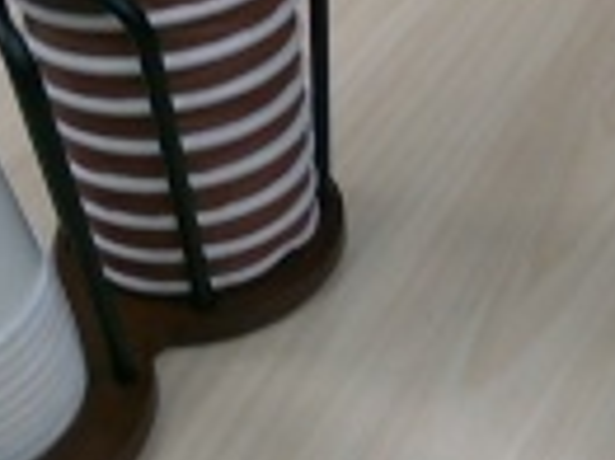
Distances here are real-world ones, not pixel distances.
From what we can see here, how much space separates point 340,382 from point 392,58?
19.9 cm

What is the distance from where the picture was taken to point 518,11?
491 mm

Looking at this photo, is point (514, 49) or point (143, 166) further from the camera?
point (514, 49)

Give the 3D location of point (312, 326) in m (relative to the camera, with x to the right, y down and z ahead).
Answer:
(0.001, 0.032, 0.340)

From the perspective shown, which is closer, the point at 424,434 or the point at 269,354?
the point at 424,434

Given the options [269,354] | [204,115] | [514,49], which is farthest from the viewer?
[514,49]

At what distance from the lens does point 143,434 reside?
0.993 feet

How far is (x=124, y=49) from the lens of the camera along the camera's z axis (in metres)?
0.28

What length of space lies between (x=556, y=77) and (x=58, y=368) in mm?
259

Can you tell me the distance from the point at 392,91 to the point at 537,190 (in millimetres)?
93

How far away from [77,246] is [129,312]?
6.0 centimetres

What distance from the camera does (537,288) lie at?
34.4 centimetres

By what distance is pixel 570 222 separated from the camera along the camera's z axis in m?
0.37

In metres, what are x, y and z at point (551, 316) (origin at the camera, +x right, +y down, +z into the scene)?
(0.078, 0.028, 0.333)

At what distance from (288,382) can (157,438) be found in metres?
0.04

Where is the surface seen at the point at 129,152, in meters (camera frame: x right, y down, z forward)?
(-0.053, -0.023, 0.302)

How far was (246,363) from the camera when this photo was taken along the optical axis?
33.0 centimetres

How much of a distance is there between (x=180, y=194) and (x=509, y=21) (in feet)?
0.80

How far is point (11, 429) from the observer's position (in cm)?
27.9

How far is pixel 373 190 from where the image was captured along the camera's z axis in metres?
0.39

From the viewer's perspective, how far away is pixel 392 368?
32.1 centimetres

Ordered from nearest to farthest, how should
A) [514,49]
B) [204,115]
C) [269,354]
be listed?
[204,115], [269,354], [514,49]
